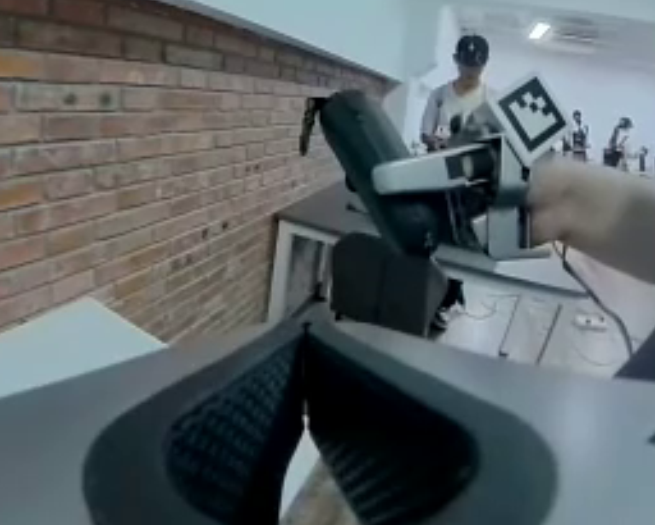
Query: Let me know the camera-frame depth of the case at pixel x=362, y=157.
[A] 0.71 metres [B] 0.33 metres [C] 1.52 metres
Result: B
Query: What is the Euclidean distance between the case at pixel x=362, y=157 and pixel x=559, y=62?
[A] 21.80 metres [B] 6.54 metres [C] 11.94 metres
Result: B
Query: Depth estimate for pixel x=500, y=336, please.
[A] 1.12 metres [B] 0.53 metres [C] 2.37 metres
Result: C
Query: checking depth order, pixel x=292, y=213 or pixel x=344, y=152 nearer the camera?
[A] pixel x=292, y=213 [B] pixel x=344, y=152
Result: B
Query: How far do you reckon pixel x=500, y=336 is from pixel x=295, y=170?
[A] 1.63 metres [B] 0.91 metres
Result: A
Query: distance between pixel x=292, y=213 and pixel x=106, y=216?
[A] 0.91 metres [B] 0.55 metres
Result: A
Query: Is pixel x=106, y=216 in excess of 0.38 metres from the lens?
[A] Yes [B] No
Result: A
